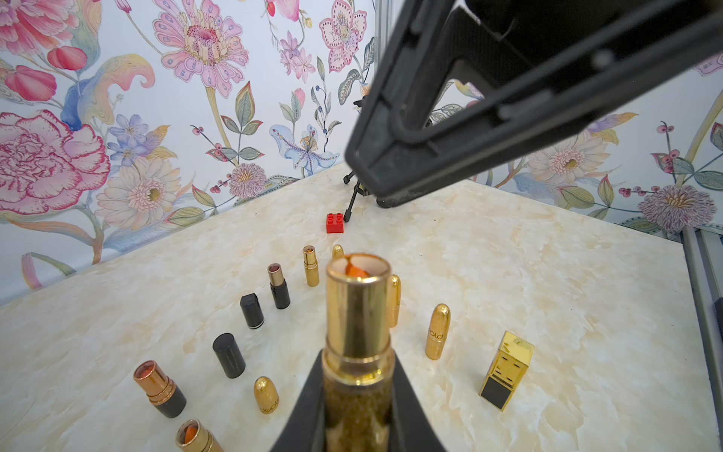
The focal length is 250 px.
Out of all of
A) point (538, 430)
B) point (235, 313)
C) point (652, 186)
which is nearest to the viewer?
point (538, 430)

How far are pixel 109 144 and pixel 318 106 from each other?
438 mm

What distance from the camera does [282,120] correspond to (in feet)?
2.03

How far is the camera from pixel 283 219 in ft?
1.71

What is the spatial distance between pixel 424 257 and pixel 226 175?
45.4 cm

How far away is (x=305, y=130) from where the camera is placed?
67.8 centimetres

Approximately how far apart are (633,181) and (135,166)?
0.95 meters

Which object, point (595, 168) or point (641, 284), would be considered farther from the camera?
point (595, 168)

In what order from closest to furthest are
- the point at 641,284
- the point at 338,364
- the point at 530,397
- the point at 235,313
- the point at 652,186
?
the point at 338,364 < the point at 530,397 < the point at 235,313 < the point at 641,284 < the point at 652,186

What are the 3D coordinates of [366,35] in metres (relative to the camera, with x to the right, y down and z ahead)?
(0.024, -0.485, 0.717)

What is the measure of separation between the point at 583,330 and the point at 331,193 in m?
0.49

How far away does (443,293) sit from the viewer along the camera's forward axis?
0.36m

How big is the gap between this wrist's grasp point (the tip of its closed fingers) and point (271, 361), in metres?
0.24

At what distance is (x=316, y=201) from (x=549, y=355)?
18.33 inches

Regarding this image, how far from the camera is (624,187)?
521 mm

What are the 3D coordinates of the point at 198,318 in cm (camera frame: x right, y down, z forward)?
(-21.2, 12.3, 33.7)

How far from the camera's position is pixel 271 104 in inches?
23.01

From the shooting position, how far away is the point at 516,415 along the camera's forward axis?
0.24 metres

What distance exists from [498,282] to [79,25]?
26.99 inches

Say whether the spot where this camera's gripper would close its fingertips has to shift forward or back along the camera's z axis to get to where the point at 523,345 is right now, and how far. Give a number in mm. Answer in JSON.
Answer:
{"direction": "forward", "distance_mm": 125}

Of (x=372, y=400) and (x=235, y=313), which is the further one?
(x=235, y=313)

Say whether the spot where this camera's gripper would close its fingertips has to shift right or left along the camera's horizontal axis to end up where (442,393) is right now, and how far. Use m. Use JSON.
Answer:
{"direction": "right", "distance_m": 0.086}

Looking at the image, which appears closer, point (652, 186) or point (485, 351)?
point (485, 351)

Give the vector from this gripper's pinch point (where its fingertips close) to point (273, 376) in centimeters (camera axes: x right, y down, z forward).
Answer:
(-9.2, 10.9, 18.1)

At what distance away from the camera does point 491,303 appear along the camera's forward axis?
350 millimetres

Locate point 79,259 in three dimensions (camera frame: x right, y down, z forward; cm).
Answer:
(-47.8, 6.4, 43.4)

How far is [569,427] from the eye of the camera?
0.24 metres
